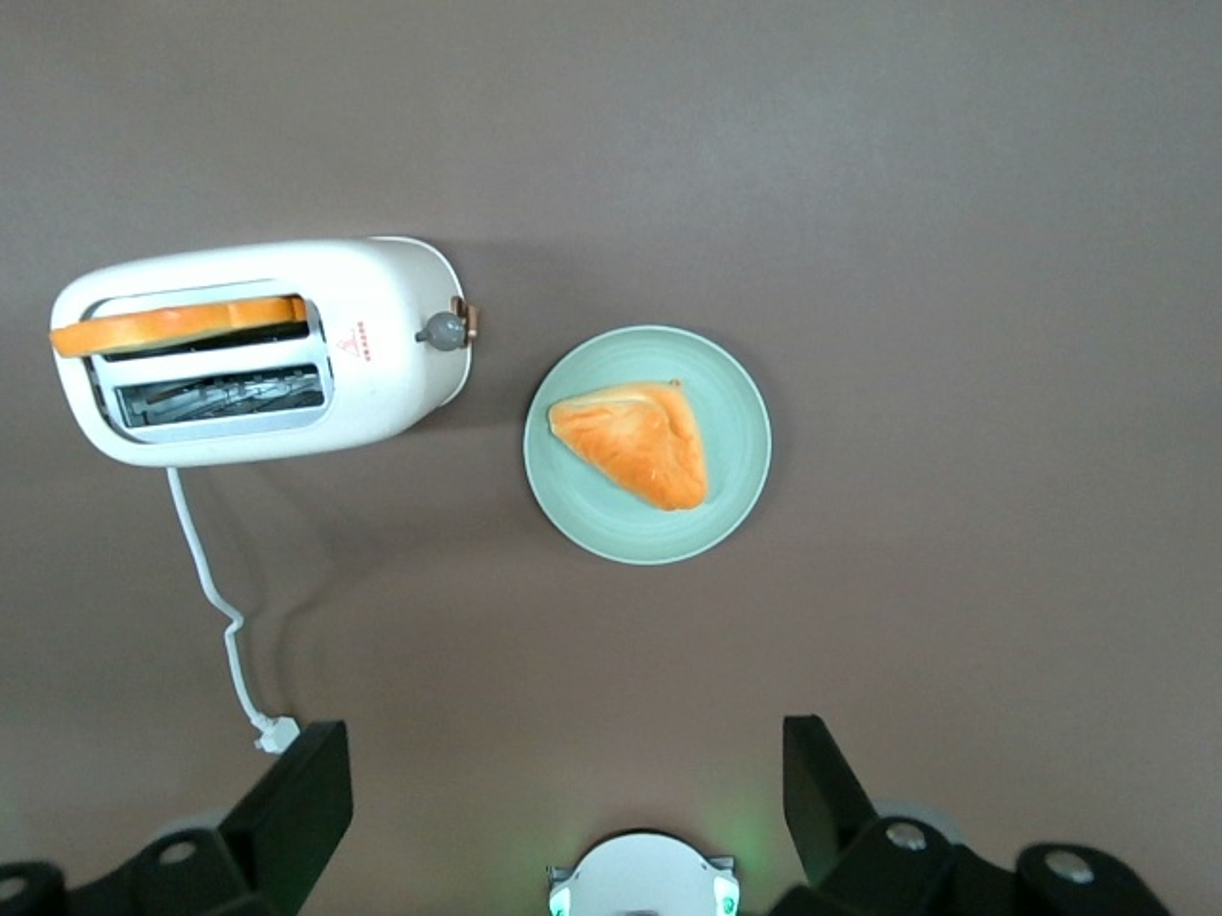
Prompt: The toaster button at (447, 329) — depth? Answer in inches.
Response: 17.8 in

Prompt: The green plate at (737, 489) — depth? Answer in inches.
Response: 24.1 in

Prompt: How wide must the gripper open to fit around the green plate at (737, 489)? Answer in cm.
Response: 20.2 cm

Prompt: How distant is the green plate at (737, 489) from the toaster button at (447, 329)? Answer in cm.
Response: 28.0 cm

